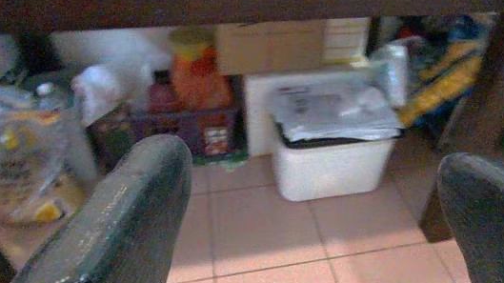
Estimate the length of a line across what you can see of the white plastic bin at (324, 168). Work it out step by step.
Physical span ≈ 30.5 cm
Opposite edges: (274, 165), (382, 172)
Span in pixels = √((382 − 274)² + (172 − 165)²) = 108 px
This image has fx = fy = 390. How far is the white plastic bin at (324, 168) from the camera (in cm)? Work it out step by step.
Depth = focal length × physical span / span in pixels = 390 × 30.5 / 108 = 110.1 cm
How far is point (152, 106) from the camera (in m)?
1.051
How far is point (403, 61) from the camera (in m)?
1.091
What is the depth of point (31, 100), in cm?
85.6
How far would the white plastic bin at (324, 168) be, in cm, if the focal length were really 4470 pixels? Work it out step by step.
Depth = focal length × physical span / span in pixels = 4470 × 30.5 / 108 = 1262.4 cm
